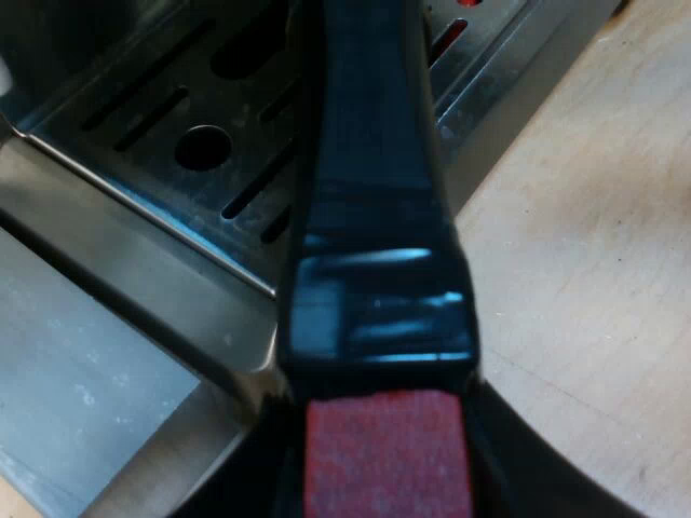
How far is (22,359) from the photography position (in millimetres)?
189

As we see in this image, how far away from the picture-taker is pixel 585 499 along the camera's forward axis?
76mm

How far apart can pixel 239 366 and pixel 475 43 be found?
0.142 metres

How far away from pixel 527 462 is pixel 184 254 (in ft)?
0.460

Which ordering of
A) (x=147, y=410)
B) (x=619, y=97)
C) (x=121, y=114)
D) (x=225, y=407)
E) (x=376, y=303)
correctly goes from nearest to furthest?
(x=376, y=303) → (x=147, y=410) → (x=225, y=407) → (x=121, y=114) → (x=619, y=97)

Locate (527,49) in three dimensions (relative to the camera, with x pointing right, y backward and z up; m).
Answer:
(0.062, -0.237, 0.081)

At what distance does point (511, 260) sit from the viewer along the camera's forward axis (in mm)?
254

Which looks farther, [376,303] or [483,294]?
[483,294]

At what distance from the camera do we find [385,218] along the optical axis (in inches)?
3.58

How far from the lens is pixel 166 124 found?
0.222 m

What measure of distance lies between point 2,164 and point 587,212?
8.49 inches

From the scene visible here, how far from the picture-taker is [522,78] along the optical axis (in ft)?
0.771

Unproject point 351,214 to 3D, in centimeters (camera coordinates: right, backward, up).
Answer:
(0.0, -9.1, 0.9)

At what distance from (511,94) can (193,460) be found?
16.3cm

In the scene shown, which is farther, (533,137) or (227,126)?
(533,137)

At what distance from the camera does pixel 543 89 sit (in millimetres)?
257

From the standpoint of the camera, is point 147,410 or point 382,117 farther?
point 147,410

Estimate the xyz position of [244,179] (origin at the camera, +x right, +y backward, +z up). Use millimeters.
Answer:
(-35, -210, 31)

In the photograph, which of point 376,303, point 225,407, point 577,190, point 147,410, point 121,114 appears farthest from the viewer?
point 577,190

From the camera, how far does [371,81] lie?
104 millimetres

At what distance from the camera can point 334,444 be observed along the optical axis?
80mm

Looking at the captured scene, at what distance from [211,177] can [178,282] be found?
0.037 metres

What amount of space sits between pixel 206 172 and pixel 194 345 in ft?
0.191
